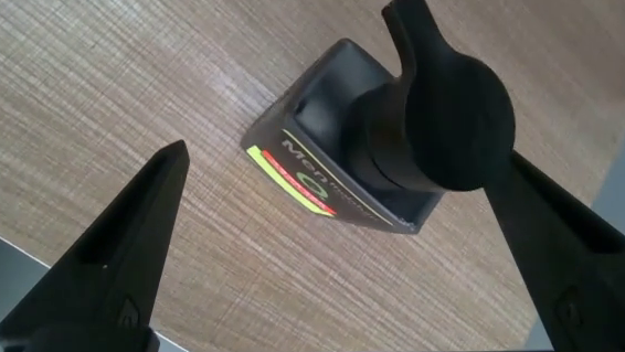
Judge whether the tabletop near x=81, y=104 lies more than 75 mm away from the camera. -> Yes.
If I'm looking through this camera, how far away is pixel x=71, y=317, in millimetres? Number only. -> 63
Pixel x=116, y=252 is how far from the camera, in millimetres? Number only. -> 76
